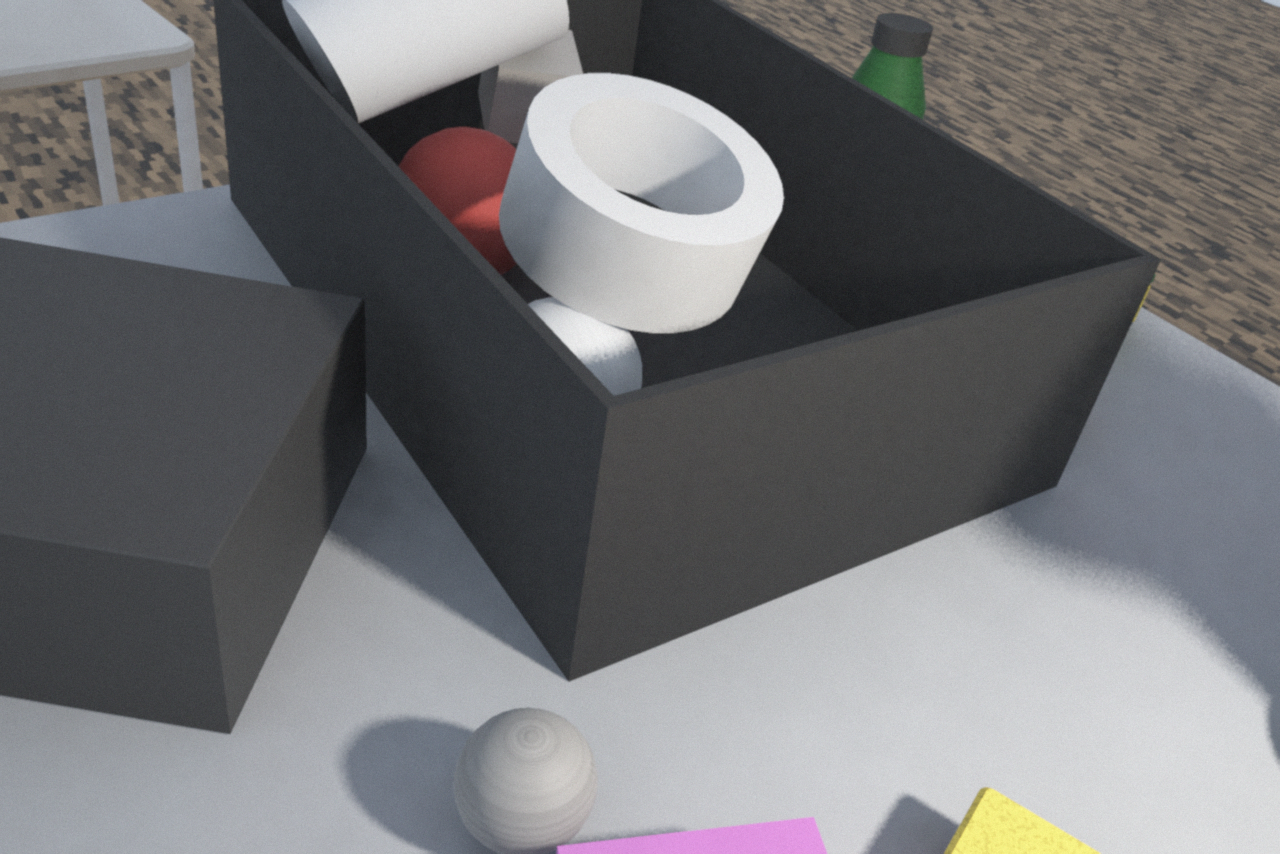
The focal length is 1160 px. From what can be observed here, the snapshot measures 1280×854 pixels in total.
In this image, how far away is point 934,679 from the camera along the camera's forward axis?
42.9 centimetres

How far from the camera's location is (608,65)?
0.722 m

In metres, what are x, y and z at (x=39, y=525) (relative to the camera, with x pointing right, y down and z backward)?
(-0.170, 0.028, -0.328)

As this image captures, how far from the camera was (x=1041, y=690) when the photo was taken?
432 millimetres

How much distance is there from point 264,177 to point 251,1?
0.298 ft

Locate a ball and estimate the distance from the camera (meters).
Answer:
(525, 782), 0.325 meters

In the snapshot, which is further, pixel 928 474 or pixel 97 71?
pixel 97 71

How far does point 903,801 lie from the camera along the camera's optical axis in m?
0.384

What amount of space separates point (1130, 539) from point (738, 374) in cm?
25.0

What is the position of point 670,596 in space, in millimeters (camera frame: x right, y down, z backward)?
(11, 60, -409)

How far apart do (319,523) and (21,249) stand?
0.506 ft

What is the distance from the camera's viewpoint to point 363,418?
0.474 m

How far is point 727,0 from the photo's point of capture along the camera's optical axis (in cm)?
368.3

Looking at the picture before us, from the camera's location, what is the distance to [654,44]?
0.708m

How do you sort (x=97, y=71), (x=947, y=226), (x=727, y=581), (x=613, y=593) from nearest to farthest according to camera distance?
(x=613, y=593) < (x=727, y=581) < (x=947, y=226) < (x=97, y=71)

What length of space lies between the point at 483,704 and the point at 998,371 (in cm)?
22.8

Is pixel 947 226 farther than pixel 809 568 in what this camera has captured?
Yes

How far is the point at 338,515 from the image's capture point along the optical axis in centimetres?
45.6
